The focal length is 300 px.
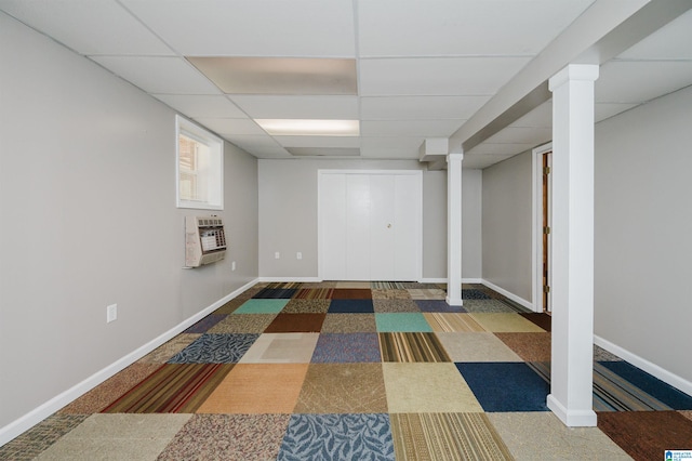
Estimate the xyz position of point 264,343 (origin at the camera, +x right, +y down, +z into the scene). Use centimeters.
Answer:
(-79, 109, 289)

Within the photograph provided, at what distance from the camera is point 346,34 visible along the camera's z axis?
5.99 feet

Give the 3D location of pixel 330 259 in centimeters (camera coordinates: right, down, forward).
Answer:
(-30, 55, 569)

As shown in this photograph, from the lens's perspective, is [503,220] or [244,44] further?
[503,220]

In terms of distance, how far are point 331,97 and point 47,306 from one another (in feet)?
8.44

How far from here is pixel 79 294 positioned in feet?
6.73

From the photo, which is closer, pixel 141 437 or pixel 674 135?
pixel 141 437

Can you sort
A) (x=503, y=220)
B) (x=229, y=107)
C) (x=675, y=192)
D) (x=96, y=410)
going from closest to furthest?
(x=96, y=410), (x=675, y=192), (x=229, y=107), (x=503, y=220)

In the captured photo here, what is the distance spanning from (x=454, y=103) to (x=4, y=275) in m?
3.45

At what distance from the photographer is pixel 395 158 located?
214 inches

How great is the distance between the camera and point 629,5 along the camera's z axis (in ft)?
4.30

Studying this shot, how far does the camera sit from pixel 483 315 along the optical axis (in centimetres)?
373

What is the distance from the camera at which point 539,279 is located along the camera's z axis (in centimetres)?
400

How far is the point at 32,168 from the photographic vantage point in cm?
176

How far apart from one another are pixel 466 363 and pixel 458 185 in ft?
7.81

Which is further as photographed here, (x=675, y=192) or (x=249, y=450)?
(x=675, y=192)

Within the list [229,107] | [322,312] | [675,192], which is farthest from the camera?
[322,312]

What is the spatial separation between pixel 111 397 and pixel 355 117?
125 inches

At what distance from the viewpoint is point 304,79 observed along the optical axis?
7.98 ft

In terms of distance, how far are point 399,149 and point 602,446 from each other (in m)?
4.03

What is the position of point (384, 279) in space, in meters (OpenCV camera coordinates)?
(0.73, 0.93, 5.68)

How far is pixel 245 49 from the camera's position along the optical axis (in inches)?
79.1

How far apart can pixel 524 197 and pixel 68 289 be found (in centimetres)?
502
